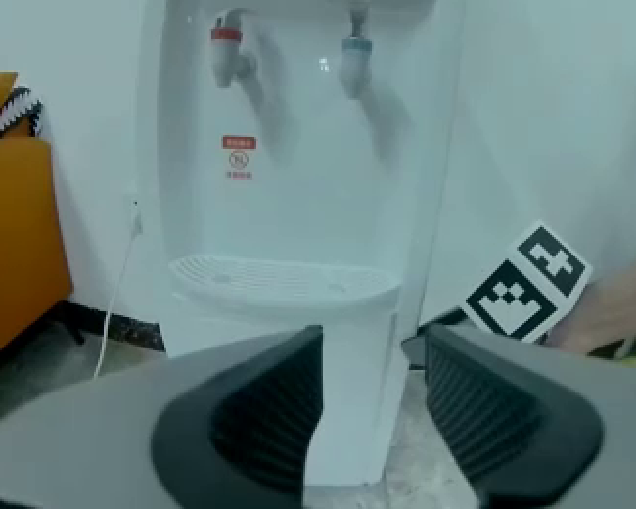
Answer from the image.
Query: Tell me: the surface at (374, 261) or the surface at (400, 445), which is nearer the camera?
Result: surface at (374, 261)
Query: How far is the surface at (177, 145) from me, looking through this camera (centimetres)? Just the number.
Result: 26.9
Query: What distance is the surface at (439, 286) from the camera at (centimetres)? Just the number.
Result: 64.1
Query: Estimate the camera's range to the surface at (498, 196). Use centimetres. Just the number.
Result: 53.6
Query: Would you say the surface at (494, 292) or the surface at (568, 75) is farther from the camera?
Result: surface at (568, 75)
